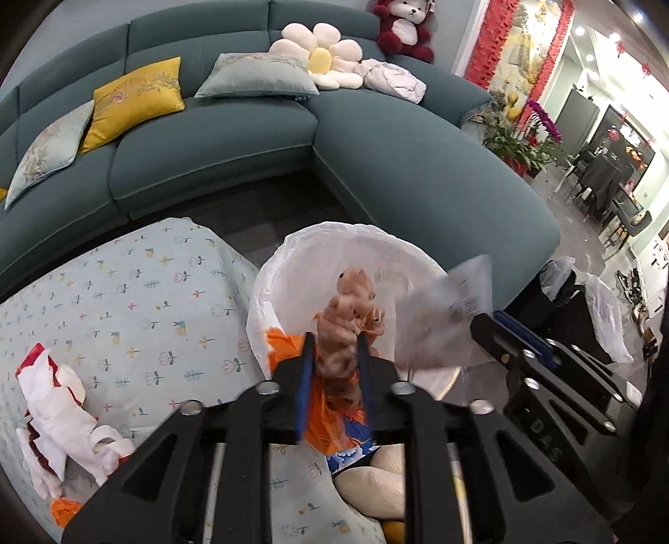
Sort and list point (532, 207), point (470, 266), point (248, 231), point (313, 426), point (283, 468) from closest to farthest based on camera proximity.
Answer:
point (313, 426) < point (470, 266) < point (283, 468) < point (532, 207) < point (248, 231)

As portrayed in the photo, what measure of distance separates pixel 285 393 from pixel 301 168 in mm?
897

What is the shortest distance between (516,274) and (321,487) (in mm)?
577

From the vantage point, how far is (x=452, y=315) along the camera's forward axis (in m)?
0.16

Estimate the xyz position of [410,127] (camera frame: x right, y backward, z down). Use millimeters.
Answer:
(256, -754, -492)

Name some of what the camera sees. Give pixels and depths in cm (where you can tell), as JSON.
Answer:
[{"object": "flowered table", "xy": [146, 293], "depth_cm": 26.0}, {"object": "grey drawstring pouch", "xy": [439, 322], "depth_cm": 17.1}, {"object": "orange plastic bag", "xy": [284, 347]}, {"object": "white-lined bin", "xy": [293, 245], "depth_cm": 29.5}, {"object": "teal corner sofa", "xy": [418, 180], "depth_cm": 56.3}, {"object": "brown frilly scrunchie", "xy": [349, 310], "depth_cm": 11.5}]

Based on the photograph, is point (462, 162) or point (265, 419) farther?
point (462, 162)

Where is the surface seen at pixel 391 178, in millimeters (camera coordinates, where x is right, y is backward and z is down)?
(133, -577, -223)

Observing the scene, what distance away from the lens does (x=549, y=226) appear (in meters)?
0.64

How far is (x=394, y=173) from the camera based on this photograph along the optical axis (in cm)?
57.9

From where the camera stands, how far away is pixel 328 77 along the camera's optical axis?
3.096 ft

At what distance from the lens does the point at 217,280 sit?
291mm

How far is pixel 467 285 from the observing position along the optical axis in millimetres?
160

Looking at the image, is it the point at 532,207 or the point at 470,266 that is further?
the point at 532,207

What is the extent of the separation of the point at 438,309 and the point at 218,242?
0.30 metres

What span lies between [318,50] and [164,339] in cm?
133.9

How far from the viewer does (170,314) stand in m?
0.25

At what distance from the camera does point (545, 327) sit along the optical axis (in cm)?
64.3
